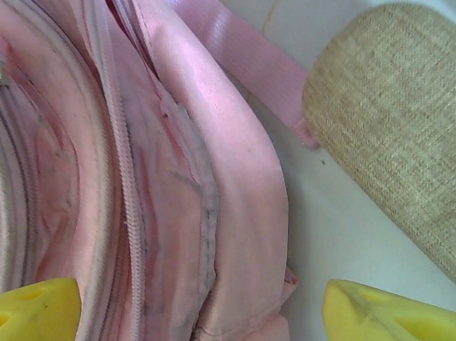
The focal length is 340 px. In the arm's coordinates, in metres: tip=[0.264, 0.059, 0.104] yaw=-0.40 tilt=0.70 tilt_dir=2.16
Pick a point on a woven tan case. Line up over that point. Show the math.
Woven tan case: at (404, 124)
Where the gripper would land: (305, 229)
Error right in the picture ≈ 0.041 m
Error up in the picture ≈ 0.049 m
Picture right, in the arm's axes = (cos(yaw), sin(yaw)) = (cos(-0.40), sin(-0.40)) = (0.921, -0.389)
Picture up, in the arm's axes = (-sin(yaw), cos(yaw)) = (0.389, 0.921)
Move = error right × picture right + error up × picture up = 0.041 × (0.921, -0.389) + 0.049 × (0.389, 0.921) = (0.057, 0.029) m
Target = tip + move = (0.264, 0.059) + (0.057, 0.029) = (0.321, 0.088) m
Length of the move = √(0.057² + 0.029²) = 0.064 m
Lined up before the move (within 0.02 m)? 0.064 ≥ 0.02, so no
